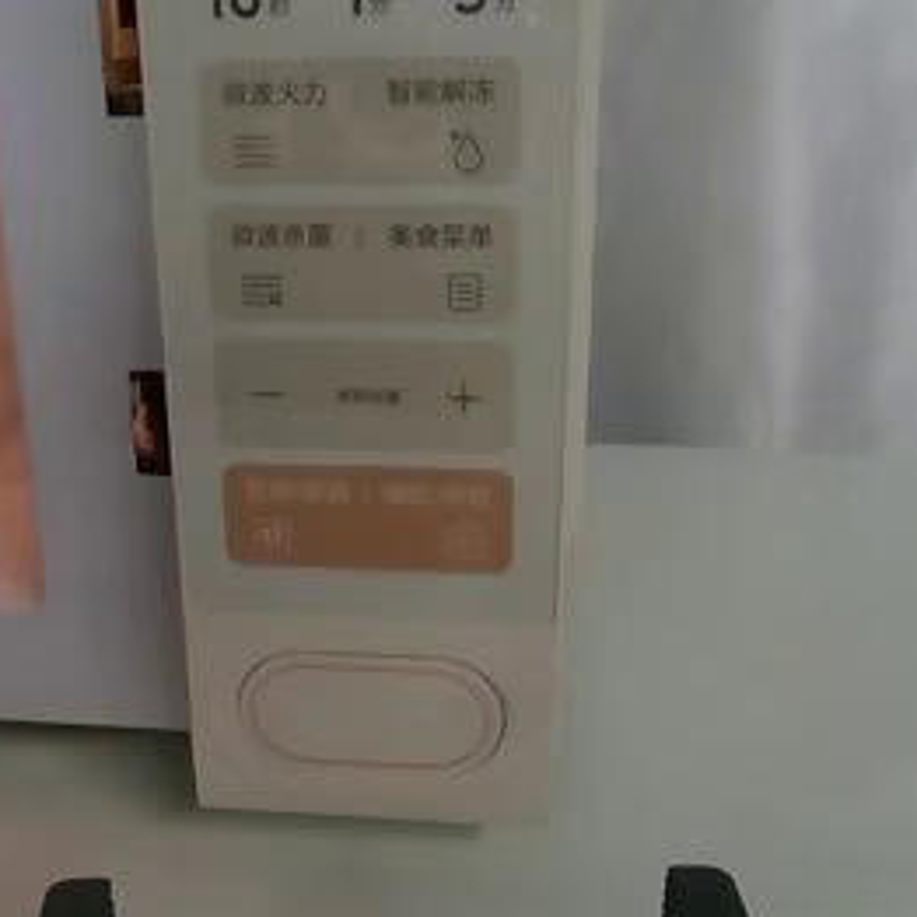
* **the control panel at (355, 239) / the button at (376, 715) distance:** 10.4 centimeters
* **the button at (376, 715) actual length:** 5.8 centimeters
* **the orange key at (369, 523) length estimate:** 5.8 centimeters
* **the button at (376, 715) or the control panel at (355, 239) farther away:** The button
